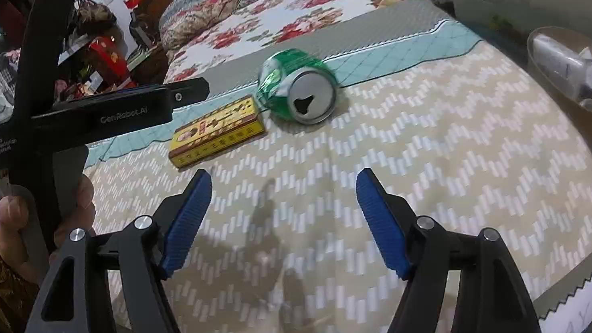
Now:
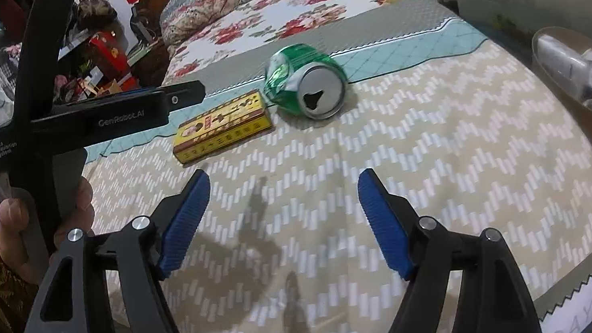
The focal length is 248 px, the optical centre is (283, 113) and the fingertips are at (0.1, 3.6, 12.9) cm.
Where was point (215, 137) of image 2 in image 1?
[209, 142]
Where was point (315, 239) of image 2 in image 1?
[303, 242]
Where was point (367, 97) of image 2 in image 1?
[359, 101]
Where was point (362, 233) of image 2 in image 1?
[351, 236]
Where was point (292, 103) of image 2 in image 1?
[283, 108]
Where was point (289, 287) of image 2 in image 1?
[277, 289]
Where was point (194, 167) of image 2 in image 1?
[189, 171]
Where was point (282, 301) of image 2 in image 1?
[271, 302]
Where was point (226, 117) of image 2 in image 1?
[220, 122]
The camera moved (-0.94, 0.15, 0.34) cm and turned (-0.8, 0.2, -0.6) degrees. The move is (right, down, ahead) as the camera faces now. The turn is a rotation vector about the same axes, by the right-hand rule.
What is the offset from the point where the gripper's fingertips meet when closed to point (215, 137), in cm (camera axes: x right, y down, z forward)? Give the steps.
Same point in image 1: (209, 142)
Lens distortion: small
With the camera's turn undone = (209, 142) rotated by (0.8, -0.2, 0.6) degrees = (208, 138)
Parallax in x = 208 - 215 = -7 px, too small to triangulate
Depth by eye ≈ 27.0 cm
Right of the camera ≈ -7.6 cm
Down from the camera ≈ 2.6 cm
From the fingertips = (right, down, depth) - fingertips = (-7.6, 2.6, 27.0) - (0.1, 3.6, 12.9) = (-7.7, -1.0, 14.1) cm
Between the fingers? no
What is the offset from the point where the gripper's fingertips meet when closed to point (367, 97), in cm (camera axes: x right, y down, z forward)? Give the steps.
Same point in image 1: (359, 101)
Lens distortion: small
With the camera's turn undone = (359, 101) rotated by (0.8, -0.2, 0.6) degrees = (358, 98)
Parallax in x = 358 - 367 = -9 px, too small to triangulate
Depth by eye ≈ 25.8 cm
Right of the camera ≈ 9.1 cm
Down from the camera ≈ -1.8 cm
From the fingertips = (right, down, depth) - fingertips = (9.1, -1.8, 25.8) - (0.1, 3.6, 12.9) = (9.0, -5.4, 12.9) cm
Between the fingers? no
